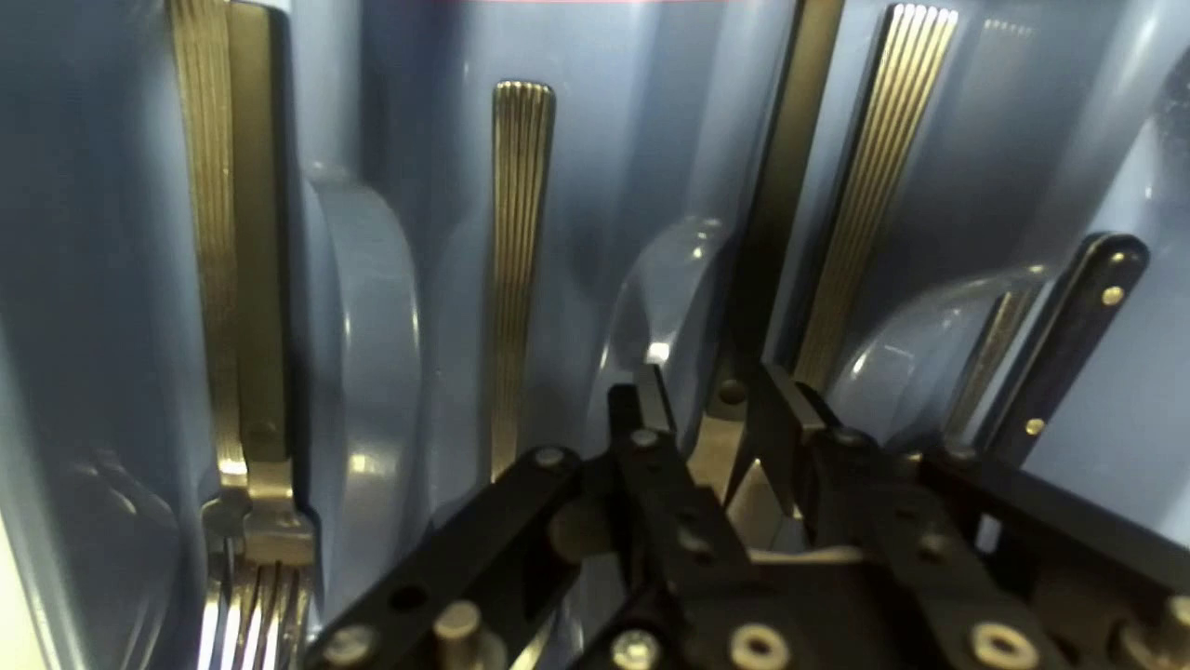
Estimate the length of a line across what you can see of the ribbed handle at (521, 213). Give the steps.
Real size ≈ 9.8 cm
Edges: (517, 447), (524, 81)
Size in the image = √((524 - 517)² + (447 - 81)²) = 366 px
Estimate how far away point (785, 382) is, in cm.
15.2
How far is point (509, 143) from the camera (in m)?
0.149
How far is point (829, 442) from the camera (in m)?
0.125
